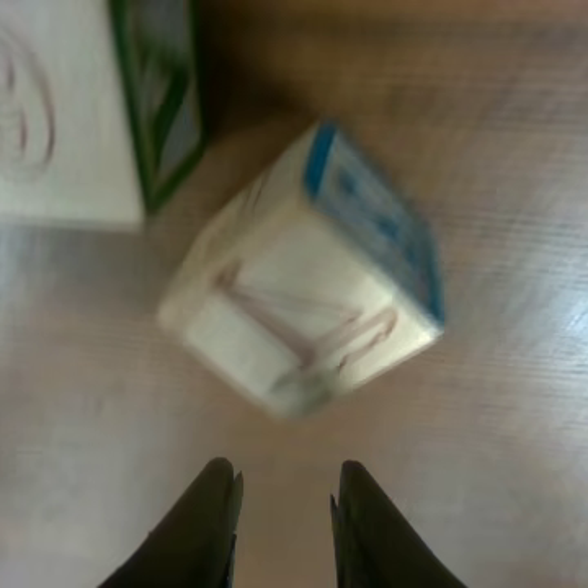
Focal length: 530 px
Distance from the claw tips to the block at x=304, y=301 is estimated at 4.1 cm.
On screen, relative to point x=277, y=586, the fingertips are higher.
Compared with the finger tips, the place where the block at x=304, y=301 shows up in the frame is higher.
